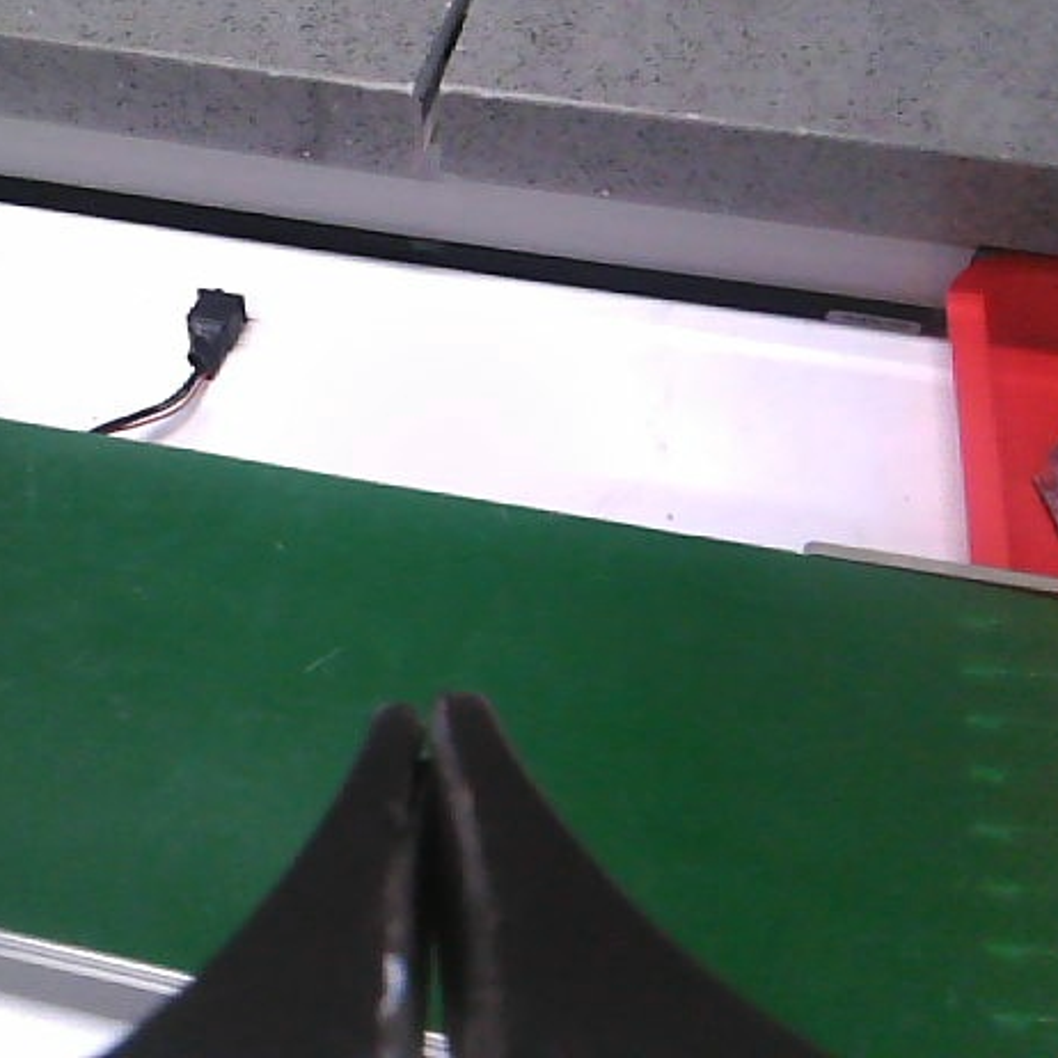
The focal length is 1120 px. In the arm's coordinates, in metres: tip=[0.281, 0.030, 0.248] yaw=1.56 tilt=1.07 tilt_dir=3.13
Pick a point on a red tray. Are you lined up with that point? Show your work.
Red tray: pixel (1038, 324)
Going straight down, the gripper lands: below the picture
Error right in the picture ≈ 0.241 m
Error up in the picture ≈ 0.290 m
Picture right, in the arm's axes = (cos(yaw), sin(yaw)) = (cos(1.56), sin(1.56)) = (0.011, 1.000)
Picture up, in the arm's axes = (-sin(yaw), cos(yaw)) = (-1.000, 0.011)
Move = error right × picture right + error up × picture up = 0.241 × (0.011, 1.000) + 0.290 × (-1.000, 0.011) = (-0.287, 0.244) m
Goal = tip + move = (0.281, 0.030) + (-0.287, 0.244) = (-0.006, 0.274) m
Distance to move = √((-0.287)² + 0.244²) = 0.377 m
Lined up (within 0.02 m)? 0.377 ≥ 0.02, so no
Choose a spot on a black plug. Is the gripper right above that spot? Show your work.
Black plug: pixel (220, 314)
Going straight down, the gripper lands: below the picture
Error right in the picture ≈ -0.089 m
Error up in the picture ≈ 0.308 m
Picture right, in the arm's axes = (cos(yaw), sin(yaw)) = (cos(1.56), sin(1.56)) = (0.011, 1.000)
Picture up, in the arm's axes = (-sin(yaw), cos(yaw)) = (-1.000, 0.011)
Move = error right × picture right + error up × picture up = -0.089 × (0.011, 1.000) + 0.308 × (-1.000, 0.011) = (-0.309, -0.086) m
Goal = tip + move = (0.281, 0.030) + (-0.309, -0.086) = (-0.028, -0.056) m
Distance to move = √((-0.309)² + (-0.086)²) = 0.321 m
Lined up (within 0.02 m)? 0.321 ≥ 0.02, so no
